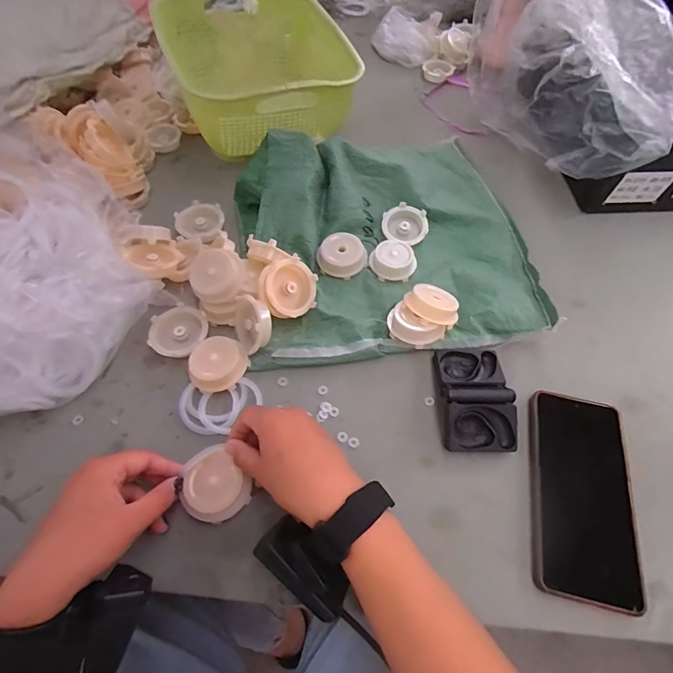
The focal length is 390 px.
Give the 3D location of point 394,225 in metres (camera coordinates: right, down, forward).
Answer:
(0.072, -0.137, 0.475)

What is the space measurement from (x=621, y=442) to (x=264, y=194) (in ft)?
1.486

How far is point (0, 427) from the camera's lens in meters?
0.366

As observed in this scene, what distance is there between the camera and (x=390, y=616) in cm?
25.1

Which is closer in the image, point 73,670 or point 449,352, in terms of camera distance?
point 73,670

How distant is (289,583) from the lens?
266mm

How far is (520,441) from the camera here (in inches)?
13.97

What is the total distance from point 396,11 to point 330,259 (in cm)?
55.1

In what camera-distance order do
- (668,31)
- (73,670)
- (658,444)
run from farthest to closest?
(668,31), (658,444), (73,670)

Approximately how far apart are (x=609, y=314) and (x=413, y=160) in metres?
0.300

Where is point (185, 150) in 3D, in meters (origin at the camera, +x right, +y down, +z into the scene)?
(-0.229, -0.281, 0.584)

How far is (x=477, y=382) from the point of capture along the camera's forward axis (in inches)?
14.45

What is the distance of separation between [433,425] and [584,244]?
31.9cm

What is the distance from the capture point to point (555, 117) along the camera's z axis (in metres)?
0.505

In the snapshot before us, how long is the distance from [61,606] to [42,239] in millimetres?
343

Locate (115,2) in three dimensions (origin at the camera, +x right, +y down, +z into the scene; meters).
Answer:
(-0.320, -0.482, 0.557)

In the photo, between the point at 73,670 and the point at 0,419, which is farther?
the point at 0,419

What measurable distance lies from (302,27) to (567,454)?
2.184 feet

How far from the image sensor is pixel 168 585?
0.305 metres

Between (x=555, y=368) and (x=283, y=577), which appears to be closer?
(x=283, y=577)

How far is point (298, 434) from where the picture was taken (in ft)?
0.941

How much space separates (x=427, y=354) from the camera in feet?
1.311

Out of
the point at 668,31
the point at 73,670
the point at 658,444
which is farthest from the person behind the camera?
the point at 668,31
